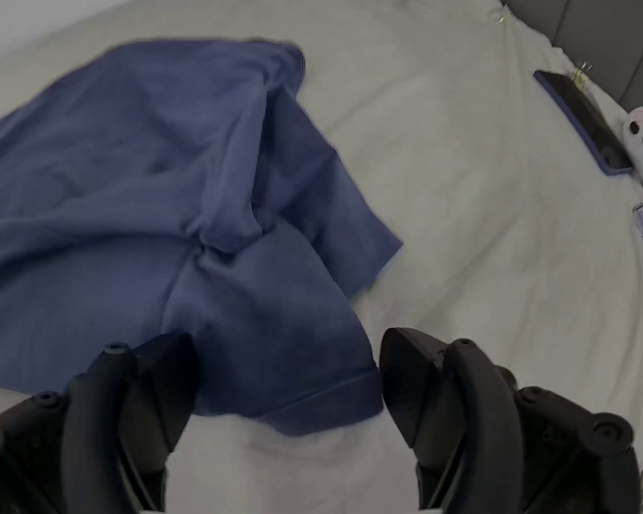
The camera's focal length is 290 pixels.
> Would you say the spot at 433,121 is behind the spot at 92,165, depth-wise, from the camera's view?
yes
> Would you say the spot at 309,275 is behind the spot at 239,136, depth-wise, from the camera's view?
no
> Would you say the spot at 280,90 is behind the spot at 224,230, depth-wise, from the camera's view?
yes
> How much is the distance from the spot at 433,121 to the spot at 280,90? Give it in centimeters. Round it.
Roughly 12 centimeters in a straight line.
